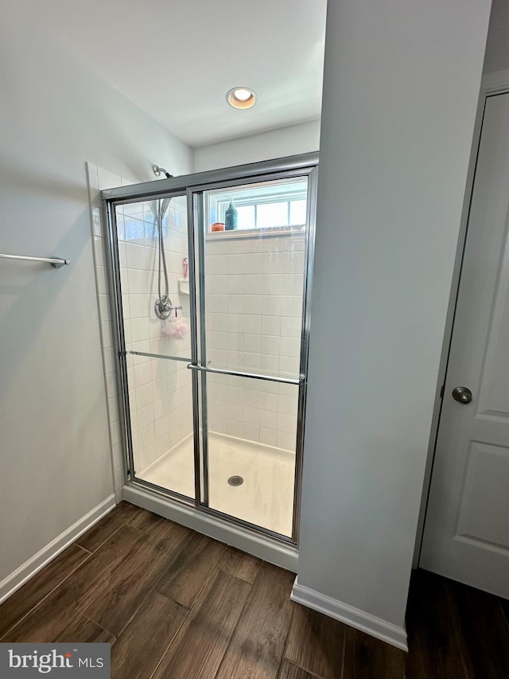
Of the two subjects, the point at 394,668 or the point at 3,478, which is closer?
the point at 394,668

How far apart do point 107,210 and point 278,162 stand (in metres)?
1.04

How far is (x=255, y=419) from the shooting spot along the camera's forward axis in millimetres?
2324

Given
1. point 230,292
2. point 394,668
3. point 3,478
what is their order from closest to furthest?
point 394,668, point 3,478, point 230,292

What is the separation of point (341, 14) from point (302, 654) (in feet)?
7.17

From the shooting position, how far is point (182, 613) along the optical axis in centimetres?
120

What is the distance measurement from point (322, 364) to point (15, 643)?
162 cm

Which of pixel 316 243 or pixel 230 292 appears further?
pixel 230 292

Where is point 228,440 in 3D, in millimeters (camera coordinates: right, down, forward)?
(-217, 850, 2336)

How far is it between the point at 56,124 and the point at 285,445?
2401 mm

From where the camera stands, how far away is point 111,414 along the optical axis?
1.73 meters

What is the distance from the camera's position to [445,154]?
2.59 feet

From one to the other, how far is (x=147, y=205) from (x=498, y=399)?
6.97ft

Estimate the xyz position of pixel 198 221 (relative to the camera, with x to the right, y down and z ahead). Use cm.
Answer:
(-29, -61, 144)

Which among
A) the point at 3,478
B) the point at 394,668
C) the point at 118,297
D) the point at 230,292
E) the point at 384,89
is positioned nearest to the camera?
the point at 384,89

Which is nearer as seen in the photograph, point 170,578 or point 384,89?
point 384,89

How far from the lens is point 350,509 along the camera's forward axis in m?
1.08

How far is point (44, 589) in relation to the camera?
1293 mm

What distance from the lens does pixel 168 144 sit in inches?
78.2

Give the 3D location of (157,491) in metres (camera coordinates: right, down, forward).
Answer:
(-0.62, 0.98, 1.79)

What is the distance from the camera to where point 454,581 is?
1349 mm

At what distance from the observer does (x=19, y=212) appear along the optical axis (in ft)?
3.98

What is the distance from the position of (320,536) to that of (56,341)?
1.52m
